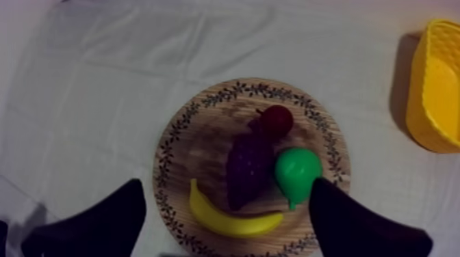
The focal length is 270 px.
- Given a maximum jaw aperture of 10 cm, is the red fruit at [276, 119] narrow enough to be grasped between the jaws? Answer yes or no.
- yes
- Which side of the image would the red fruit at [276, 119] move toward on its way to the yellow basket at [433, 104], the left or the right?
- right
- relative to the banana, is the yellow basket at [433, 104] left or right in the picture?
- right
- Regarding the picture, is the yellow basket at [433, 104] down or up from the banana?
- up
